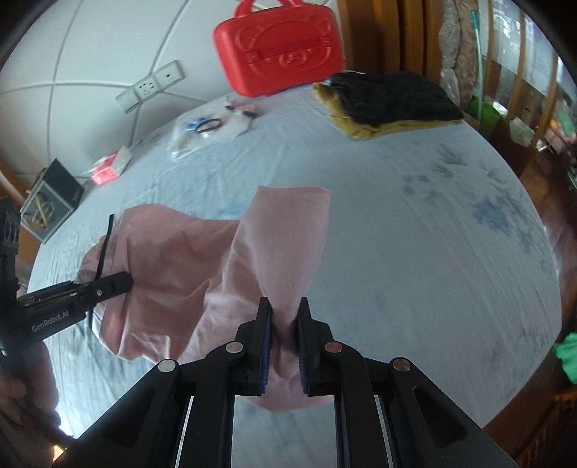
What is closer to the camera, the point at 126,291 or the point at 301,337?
the point at 301,337

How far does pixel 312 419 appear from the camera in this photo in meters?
0.140

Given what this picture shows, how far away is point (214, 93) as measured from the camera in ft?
2.074

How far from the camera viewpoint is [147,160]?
1.407 feet

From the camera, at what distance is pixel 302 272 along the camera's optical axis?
0.327 feet

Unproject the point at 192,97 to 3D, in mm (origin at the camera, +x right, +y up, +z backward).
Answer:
(-339, 520, -615)

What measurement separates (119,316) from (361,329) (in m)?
0.203

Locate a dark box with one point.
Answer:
(54, 198)

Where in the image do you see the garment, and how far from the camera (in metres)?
(188,266), 0.149 metres

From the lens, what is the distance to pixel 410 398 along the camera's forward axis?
0.149 ft

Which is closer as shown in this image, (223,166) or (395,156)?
(395,156)

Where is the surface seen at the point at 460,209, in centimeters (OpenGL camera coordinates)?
(21.0, 4.0, -20.7)

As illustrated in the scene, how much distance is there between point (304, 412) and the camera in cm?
14.5

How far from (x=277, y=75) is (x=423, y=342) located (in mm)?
559

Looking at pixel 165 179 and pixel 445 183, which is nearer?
pixel 445 183

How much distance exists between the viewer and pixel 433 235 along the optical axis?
200 millimetres

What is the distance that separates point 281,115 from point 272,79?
14.1 cm

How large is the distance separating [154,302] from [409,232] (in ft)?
0.805

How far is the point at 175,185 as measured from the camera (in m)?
0.333
